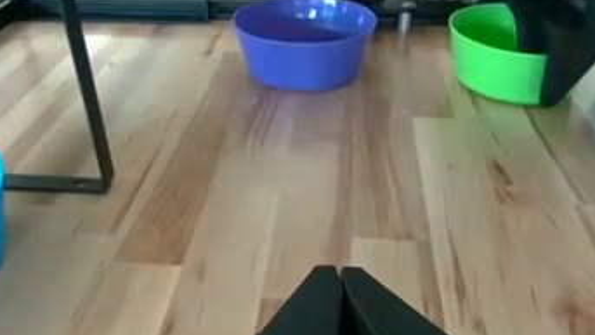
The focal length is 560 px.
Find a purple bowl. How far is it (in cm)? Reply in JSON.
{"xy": [323, 58], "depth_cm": 43.3}
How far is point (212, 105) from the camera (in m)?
0.441
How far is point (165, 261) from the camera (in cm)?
29.8
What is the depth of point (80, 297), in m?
0.276
